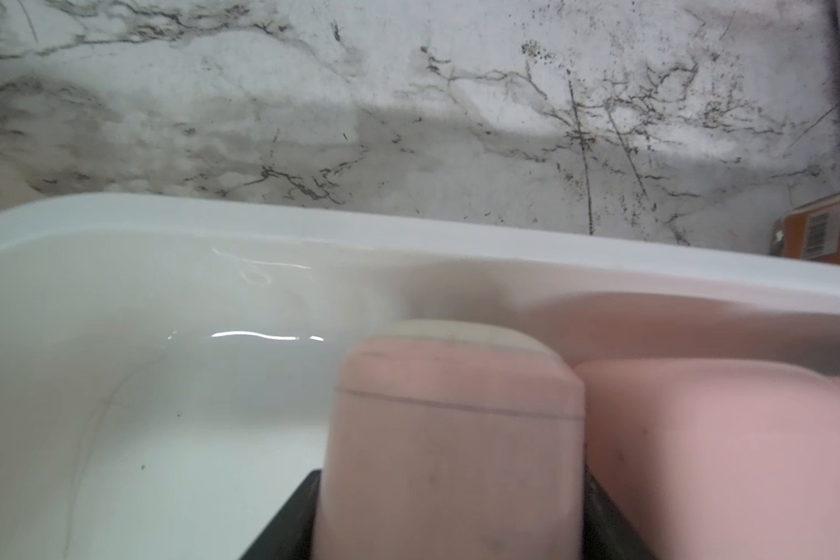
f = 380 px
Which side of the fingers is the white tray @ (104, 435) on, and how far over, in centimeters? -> Probably 11.2 centimeters left.
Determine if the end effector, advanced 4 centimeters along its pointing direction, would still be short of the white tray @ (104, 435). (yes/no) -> no
